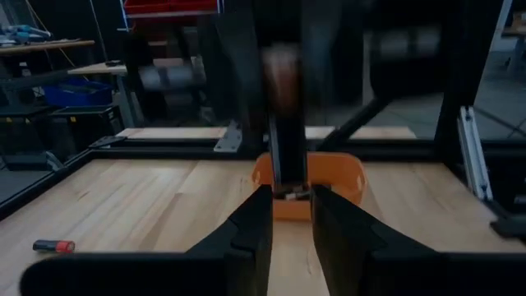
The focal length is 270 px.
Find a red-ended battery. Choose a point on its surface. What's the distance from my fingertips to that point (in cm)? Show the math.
Where the fingertips would meet: pixel (289, 197), depth ≈ 11.0 cm
Red-ended battery: pixel (43, 246), depth ≈ 33.9 cm
Ahead = object depth − fingertip depth = 33.9 − 11.0 = 22.9 cm
Right of the fingertips ≈ -29.5 cm
Down from the fingertips ≈ 10.4 cm
Distance = √(ahead² + right² + down²) = √(22.9² + (-29.5)² + 10.4²) = 38.8 cm
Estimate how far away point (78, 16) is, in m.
3.543
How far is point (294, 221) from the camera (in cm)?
37.2
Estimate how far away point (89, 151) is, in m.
0.584
